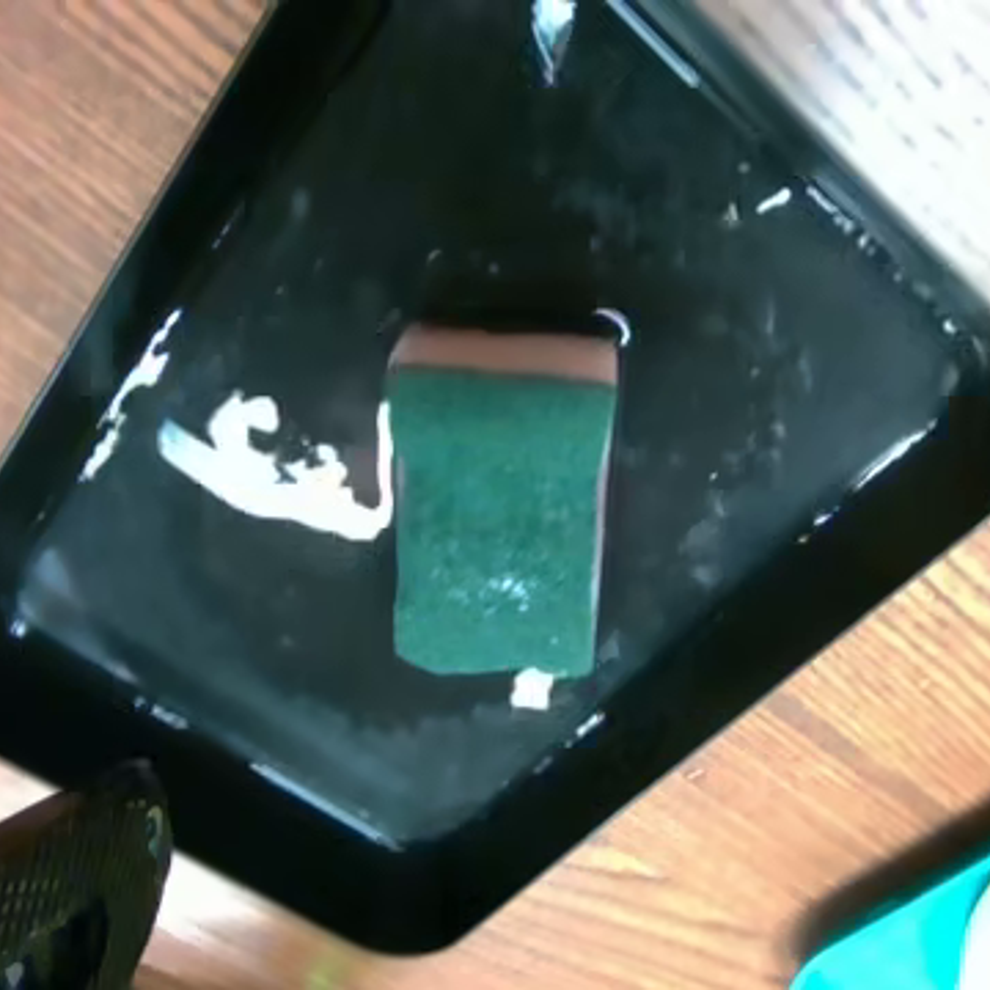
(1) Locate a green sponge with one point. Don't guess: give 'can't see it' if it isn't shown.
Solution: (501, 510)
